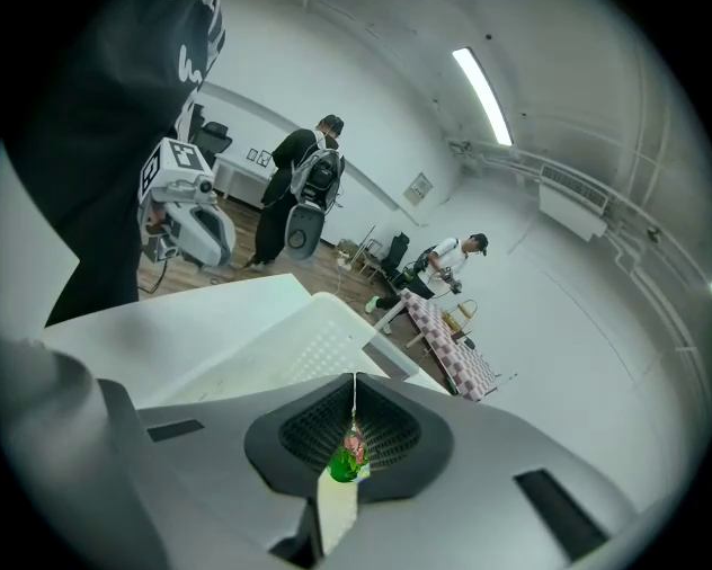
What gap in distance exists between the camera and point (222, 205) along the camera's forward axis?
1.959 metres

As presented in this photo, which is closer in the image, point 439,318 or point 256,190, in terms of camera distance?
point 439,318

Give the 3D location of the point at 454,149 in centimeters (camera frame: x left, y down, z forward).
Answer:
(-180.2, -249.4, 237.4)

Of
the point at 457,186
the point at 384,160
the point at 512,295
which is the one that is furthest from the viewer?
the point at 457,186

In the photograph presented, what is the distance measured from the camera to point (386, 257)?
3.223 meters

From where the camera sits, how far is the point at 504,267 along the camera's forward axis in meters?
2.043

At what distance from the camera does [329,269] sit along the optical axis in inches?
101.68

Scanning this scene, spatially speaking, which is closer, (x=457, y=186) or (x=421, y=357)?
(x=421, y=357)

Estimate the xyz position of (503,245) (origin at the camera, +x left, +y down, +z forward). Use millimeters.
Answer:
(-2259, -623, 2104)

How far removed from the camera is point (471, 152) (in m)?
1.999

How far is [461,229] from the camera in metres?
2.719

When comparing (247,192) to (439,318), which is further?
(247,192)

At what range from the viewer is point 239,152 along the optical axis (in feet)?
5.281

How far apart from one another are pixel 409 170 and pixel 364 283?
7.057ft

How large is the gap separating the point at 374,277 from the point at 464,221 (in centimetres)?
203.5

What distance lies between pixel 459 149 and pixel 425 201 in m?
1.167

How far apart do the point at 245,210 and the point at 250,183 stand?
42.1 cm

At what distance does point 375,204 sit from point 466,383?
2.902 metres

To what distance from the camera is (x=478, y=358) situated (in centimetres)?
137.4

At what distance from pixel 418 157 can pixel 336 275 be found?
2482 millimetres

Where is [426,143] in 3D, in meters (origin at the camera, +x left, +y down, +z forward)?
(-1.200, -2.418, 2.296)

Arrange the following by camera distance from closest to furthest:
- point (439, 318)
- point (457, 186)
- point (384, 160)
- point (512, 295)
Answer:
point (439, 318) → point (512, 295) → point (384, 160) → point (457, 186)

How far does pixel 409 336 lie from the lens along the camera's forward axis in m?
2.642
